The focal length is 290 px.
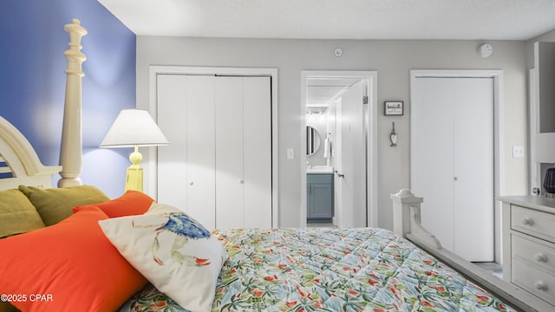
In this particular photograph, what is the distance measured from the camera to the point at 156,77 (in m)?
3.11

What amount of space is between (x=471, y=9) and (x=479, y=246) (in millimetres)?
2494

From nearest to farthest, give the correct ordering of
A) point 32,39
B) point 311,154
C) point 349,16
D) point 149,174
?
1. point 32,39
2. point 349,16
3. point 149,174
4. point 311,154

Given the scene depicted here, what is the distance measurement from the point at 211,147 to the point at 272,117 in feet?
2.45

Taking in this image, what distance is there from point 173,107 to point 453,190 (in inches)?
128

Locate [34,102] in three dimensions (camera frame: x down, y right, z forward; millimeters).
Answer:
(-320, -1459, 1735)

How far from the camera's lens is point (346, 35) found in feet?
10.0

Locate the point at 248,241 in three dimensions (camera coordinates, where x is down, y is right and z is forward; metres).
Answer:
(0.47, -0.16, 1.60)

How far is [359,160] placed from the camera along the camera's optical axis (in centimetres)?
338

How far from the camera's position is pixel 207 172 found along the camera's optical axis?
3.15m

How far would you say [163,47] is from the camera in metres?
3.09

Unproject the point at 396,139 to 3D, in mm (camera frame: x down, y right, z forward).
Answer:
(-177, 1313, 3188)

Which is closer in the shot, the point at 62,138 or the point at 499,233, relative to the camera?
the point at 62,138

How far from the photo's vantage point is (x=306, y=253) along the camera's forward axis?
1396 millimetres

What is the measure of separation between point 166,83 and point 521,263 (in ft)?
11.4

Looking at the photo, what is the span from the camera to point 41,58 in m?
1.79

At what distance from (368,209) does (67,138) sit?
2810 mm

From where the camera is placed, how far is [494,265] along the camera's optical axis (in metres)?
3.19

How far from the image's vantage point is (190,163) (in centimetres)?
313

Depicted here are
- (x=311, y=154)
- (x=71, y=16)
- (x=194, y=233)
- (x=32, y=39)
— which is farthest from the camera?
(x=311, y=154)

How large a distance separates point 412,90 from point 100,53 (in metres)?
3.09

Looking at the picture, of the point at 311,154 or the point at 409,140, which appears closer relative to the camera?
the point at 409,140

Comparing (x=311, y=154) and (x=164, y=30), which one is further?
(x=311, y=154)
